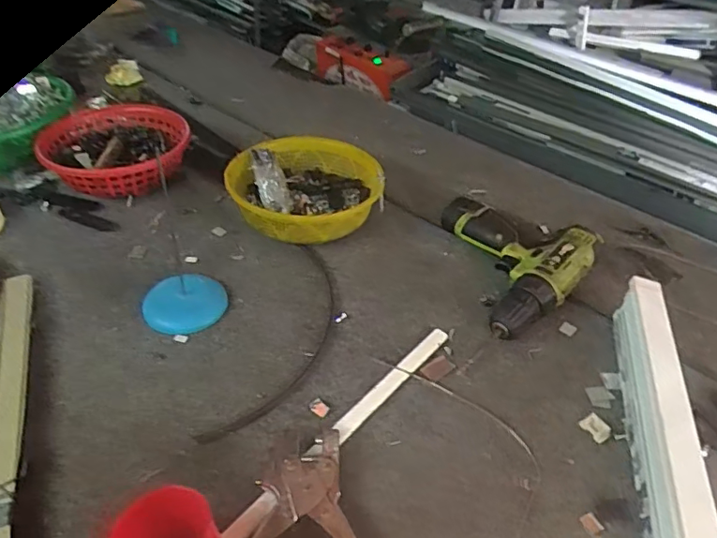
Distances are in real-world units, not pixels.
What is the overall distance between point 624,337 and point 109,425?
503 mm

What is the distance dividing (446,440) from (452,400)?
0.043m

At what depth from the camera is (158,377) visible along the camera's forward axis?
1.709 feet

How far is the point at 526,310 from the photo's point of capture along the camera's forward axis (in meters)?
0.587

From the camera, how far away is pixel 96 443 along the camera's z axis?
0.465 meters

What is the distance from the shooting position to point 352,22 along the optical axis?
6.542 ft

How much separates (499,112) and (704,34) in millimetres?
800

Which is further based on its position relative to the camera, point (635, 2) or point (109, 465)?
point (635, 2)

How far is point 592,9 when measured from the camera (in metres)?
1.894

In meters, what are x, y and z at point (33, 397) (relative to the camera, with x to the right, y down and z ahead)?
(-0.286, 0.113, 0.494)

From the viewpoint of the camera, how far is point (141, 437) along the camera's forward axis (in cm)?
47.4

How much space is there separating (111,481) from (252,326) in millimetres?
196

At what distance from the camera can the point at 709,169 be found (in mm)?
1379

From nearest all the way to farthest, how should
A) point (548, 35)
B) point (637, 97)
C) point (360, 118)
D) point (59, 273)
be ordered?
1. point (59, 273)
2. point (360, 118)
3. point (637, 97)
4. point (548, 35)

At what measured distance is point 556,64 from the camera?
6.345 ft

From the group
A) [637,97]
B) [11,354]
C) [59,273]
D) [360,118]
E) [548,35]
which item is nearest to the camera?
[11,354]

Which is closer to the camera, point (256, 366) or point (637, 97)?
point (256, 366)

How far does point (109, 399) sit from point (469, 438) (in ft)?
1.052

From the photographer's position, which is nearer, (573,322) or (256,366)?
(256,366)

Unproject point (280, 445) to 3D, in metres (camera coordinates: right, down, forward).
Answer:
(-0.063, 0.143, 0.456)

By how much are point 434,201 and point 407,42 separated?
142.5 centimetres

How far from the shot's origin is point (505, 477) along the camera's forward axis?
1.554ft

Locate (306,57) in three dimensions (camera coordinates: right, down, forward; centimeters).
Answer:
(-21.5, -88.2, 234.8)
